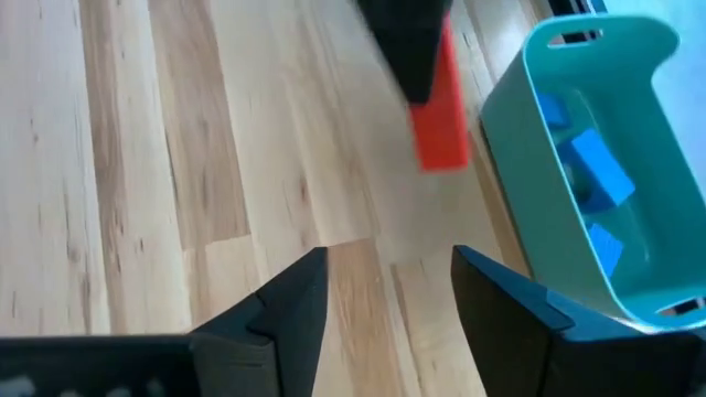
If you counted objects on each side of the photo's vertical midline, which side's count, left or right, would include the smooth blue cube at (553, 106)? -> Right.
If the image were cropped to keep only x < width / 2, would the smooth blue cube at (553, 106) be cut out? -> Yes.
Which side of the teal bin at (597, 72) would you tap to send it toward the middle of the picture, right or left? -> Right.
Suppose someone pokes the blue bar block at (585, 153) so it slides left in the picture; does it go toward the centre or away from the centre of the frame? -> Toward the centre.
